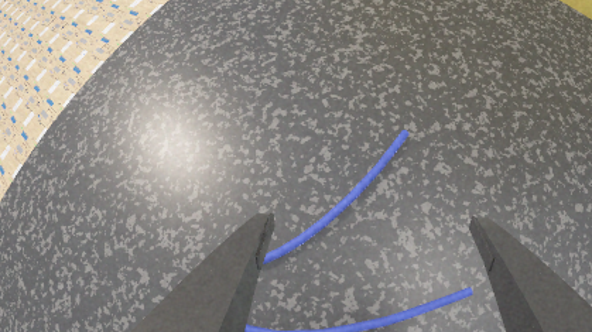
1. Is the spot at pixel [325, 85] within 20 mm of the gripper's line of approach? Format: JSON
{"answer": false}
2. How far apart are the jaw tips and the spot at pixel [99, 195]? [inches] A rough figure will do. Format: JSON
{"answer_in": 11}
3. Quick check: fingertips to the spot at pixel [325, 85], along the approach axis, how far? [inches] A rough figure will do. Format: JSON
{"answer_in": 8}
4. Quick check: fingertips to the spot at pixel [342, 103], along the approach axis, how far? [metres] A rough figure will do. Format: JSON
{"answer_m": 0.19}
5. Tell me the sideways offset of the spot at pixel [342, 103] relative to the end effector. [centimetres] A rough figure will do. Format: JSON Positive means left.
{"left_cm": 2}
